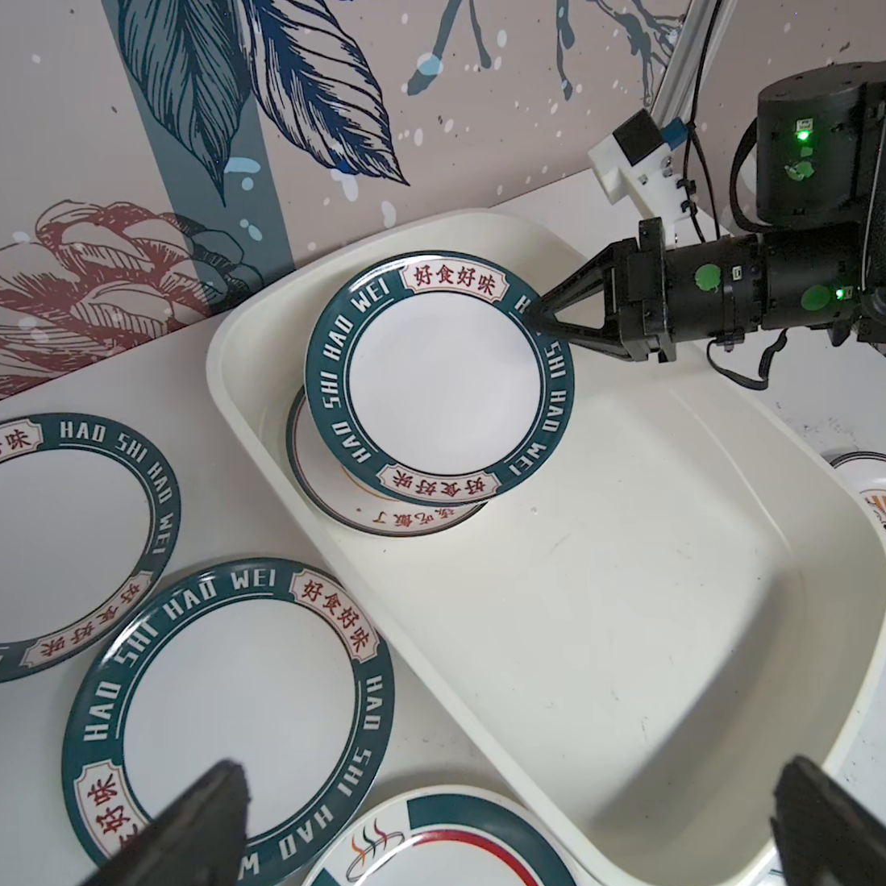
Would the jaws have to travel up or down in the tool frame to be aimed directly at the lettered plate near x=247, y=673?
Down

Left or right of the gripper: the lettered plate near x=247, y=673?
Left

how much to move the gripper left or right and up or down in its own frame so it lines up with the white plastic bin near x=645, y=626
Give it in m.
Right 0.105m, down 0.200m

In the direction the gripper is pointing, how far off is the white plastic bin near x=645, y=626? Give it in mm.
261mm

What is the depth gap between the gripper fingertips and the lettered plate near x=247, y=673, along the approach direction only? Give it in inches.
7.6in

